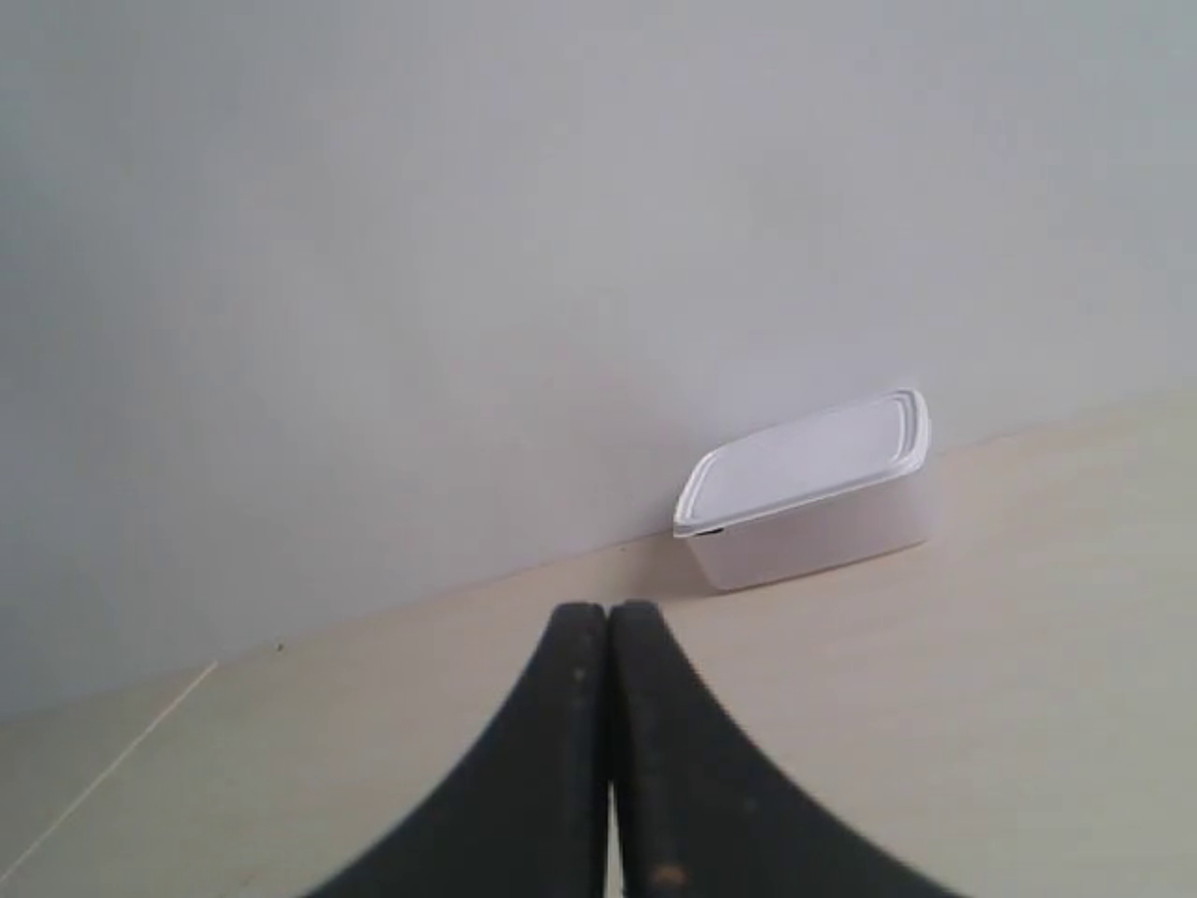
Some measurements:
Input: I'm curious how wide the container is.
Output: about 17.3 centimetres
